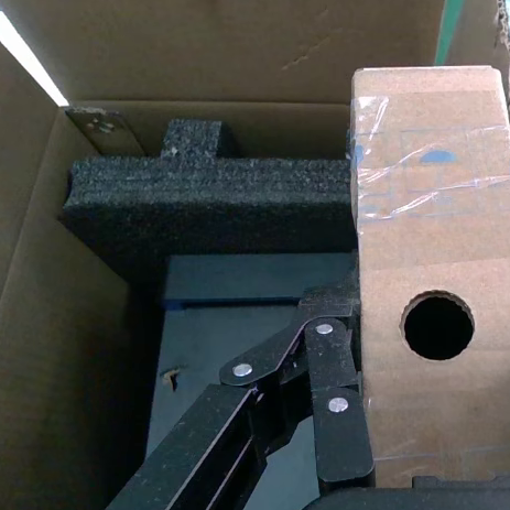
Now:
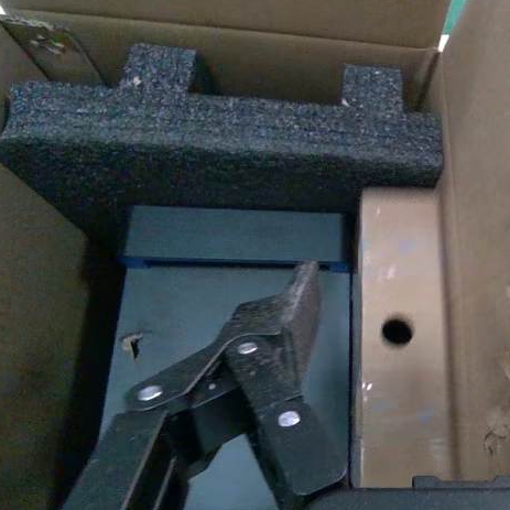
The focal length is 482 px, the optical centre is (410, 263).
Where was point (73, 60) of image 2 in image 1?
[120, 137]
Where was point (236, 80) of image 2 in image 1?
[255, 144]
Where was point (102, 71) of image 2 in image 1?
[144, 144]
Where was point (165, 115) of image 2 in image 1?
[198, 177]
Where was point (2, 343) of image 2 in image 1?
[64, 379]
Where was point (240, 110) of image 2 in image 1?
[260, 169]
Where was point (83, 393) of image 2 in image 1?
[127, 427]
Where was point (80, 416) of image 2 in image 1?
[125, 448]
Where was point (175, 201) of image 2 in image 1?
[206, 249]
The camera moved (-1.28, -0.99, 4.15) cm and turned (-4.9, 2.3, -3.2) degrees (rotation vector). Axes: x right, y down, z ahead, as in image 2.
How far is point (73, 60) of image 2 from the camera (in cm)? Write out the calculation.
Same point in image 1: (120, 137)
Lens distortion: too large to triangulate
Depth by eye: about 32.0 cm
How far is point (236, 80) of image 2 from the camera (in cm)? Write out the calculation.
Same point in image 1: (255, 144)
Lens distortion: small
With the camera's turn undone = (255, 144) rotated by (4.9, -2.3, 3.2) degrees = (237, 88)
Disparity in y = 88 - 80 = 8 px, too small to triangulate
Depth by eye: about 35.0 cm
